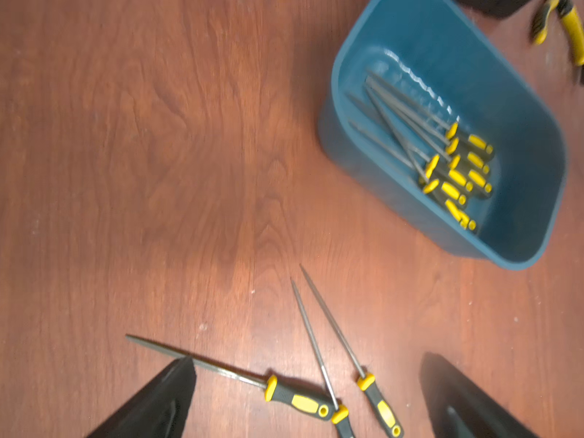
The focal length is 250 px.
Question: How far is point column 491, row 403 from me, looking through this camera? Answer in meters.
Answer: It's 0.064 meters away.

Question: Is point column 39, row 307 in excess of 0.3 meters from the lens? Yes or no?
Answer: no

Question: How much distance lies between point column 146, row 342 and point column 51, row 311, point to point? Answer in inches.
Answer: ~2.5 inches

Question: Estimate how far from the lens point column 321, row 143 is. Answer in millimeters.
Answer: Point column 321, row 143 sits about 228 millimeters away.

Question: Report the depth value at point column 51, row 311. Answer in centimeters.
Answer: Its depth is about 18.3 centimeters.

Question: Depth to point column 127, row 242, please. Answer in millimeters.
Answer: Point column 127, row 242 sits about 197 millimeters away.

